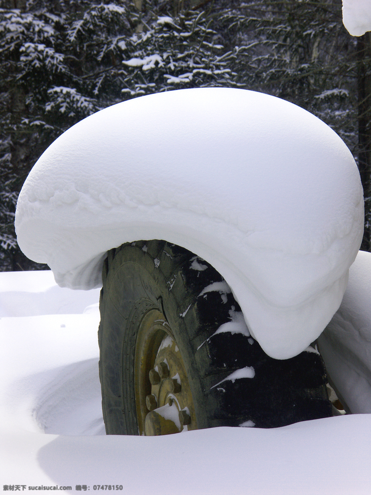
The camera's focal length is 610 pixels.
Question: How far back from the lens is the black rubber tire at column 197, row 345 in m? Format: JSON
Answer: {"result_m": 1.88}

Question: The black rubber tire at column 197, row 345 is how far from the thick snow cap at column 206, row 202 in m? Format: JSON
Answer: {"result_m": 0.47}

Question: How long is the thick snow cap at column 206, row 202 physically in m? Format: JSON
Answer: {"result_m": 0.96}

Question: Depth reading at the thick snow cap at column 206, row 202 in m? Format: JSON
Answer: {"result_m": 1.70}

